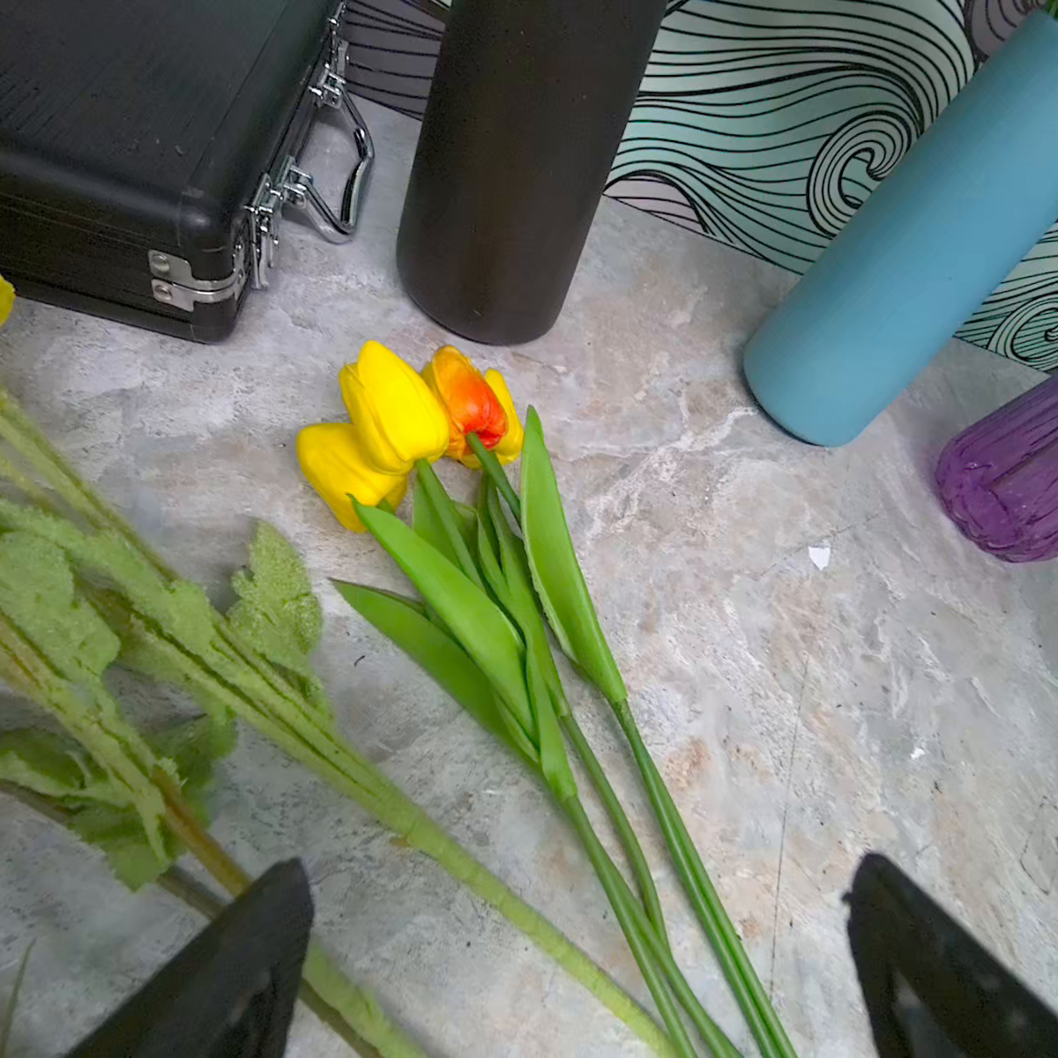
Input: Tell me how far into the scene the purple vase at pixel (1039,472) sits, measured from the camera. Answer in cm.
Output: Maybe 39.9cm.
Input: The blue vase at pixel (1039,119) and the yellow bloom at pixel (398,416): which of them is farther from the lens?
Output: The blue vase is the farther one.
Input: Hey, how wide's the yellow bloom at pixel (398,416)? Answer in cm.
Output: 3.1cm, roughly.
